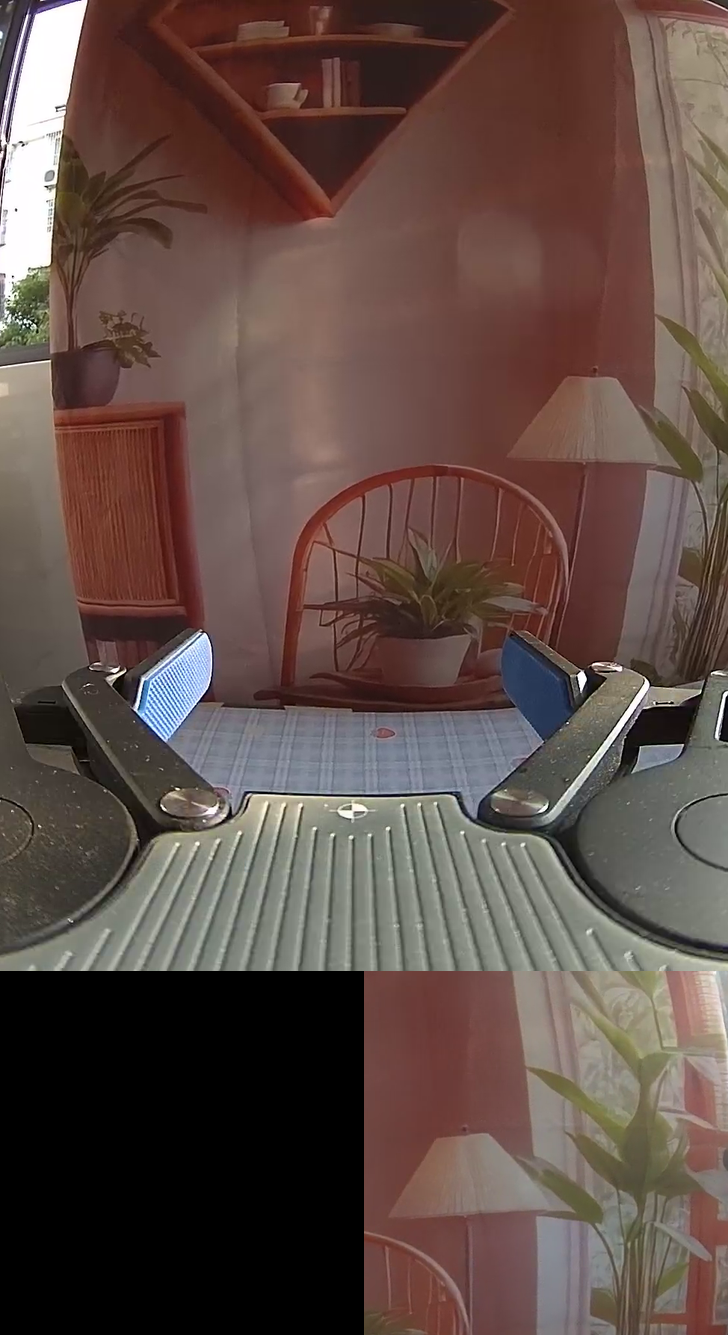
### From this vantage point, how far off is the spot at pixel (553,1280)? Tell me briefly.
Roughly 76.0 cm.

### Please give distance of the spot at pixel (553,1280) from the spot at pixel (699,1139). Tell me briefly.
35.0 cm or so.

### does the spot at pixel (699,1139) sit further than 100 cm away from the lens
(yes/no)
No

### camera to the spot at pixel (499,1110) distance pls
Tell me briefly.
Maybe 72.8 cm.

### Camera distance of the spot at pixel (552,1207)? Answer in a sentence.
The camera is 75.3 cm from the spot at pixel (552,1207).

### what depth is the spot at pixel (592,1159) at
Answer in a sentence.
It's roughly 76.9 cm from the lens.

### From this vantage point, how far off is the spot at pixel (559,1123)? Tell me briefly.
75.3 cm or so.

